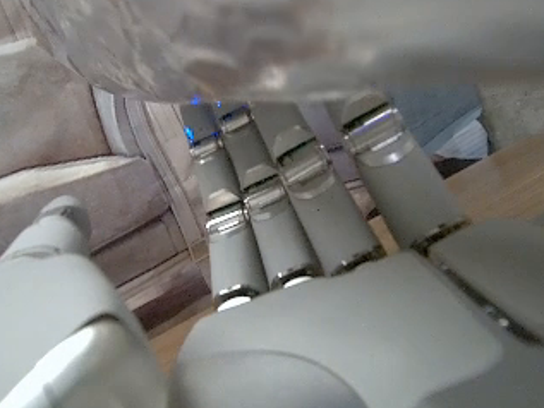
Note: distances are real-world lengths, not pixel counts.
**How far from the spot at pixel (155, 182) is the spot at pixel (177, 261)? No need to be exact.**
99 millimeters

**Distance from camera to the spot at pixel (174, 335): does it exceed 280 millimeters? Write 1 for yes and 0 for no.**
1

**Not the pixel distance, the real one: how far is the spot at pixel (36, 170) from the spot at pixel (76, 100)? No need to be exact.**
100 millimeters

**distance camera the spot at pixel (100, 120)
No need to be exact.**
474 millimeters

